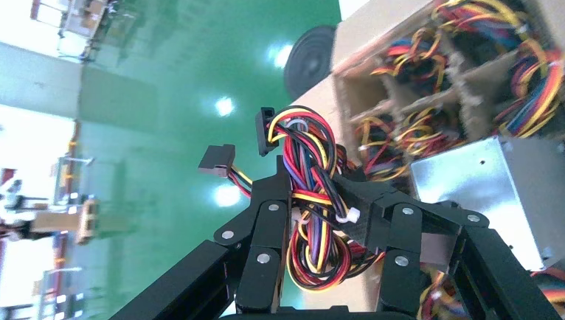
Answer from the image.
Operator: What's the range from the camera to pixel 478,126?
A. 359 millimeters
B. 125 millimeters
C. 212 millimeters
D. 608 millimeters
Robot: A
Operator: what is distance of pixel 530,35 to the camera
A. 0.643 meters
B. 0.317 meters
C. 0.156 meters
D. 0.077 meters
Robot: B
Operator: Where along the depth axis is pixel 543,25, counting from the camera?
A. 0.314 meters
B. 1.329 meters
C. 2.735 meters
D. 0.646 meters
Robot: A
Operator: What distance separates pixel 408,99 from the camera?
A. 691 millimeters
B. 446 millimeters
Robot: B
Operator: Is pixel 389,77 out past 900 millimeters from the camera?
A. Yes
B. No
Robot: B
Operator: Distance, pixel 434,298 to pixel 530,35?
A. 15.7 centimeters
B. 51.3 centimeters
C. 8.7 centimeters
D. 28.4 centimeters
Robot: D
